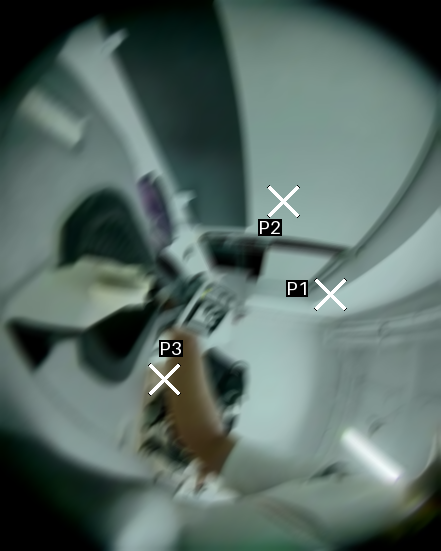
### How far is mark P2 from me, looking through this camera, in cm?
52.0

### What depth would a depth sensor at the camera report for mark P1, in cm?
100.7

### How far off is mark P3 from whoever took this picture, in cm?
159.7

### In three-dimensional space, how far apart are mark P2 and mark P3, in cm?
242.8

